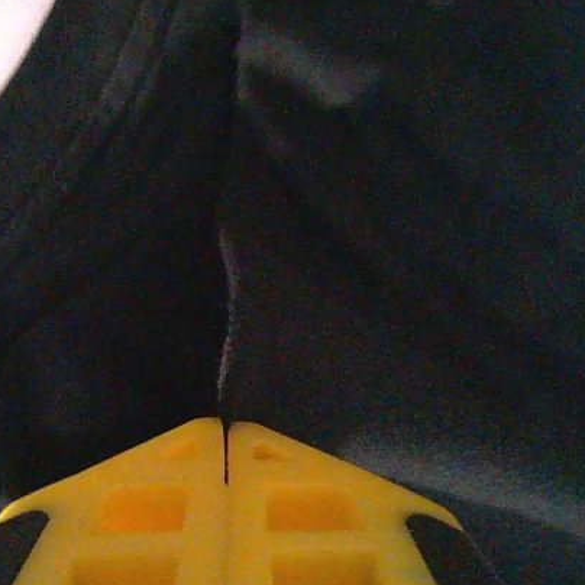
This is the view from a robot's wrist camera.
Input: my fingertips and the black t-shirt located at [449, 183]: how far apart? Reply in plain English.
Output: Estimated at 3 inches.
